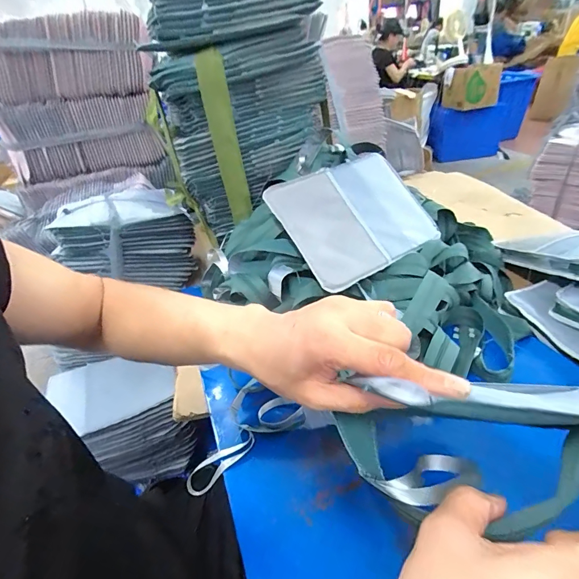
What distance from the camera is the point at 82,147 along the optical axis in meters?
1.161

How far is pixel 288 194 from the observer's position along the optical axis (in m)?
0.644

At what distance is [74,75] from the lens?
1.071 meters

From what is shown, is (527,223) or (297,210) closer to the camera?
(297,210)

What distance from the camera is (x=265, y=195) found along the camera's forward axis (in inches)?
24.98

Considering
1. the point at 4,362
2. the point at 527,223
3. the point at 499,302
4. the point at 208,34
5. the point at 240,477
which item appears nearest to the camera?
the point at 4,362

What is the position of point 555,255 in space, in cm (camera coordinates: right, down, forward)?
(49.9, -6.5, 68.3)

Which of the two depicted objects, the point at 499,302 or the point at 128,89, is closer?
the point at 499,302

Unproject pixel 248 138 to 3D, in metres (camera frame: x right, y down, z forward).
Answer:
(-0.081, -0.296, 0.712)

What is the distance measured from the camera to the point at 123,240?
0.801 metres

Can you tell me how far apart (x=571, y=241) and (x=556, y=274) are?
0.314ft

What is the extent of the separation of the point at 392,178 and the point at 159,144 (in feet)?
2.814

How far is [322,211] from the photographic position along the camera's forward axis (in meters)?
0.654

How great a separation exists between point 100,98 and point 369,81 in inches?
32.37

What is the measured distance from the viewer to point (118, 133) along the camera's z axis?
1.175 metres

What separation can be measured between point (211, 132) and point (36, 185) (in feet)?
2.696

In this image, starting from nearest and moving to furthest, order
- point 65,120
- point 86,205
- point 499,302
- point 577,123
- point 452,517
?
point 452,517 → point 499,302 → point 86,205 → point 65,120 → point 577,123

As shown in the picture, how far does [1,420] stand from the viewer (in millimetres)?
206

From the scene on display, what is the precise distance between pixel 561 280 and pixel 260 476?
65.6 cm

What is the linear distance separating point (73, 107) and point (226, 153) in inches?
29.46

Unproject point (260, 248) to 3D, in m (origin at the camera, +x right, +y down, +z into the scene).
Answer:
(-0.053, -0.076, 0.670)

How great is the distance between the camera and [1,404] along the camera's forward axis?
209 millimetres
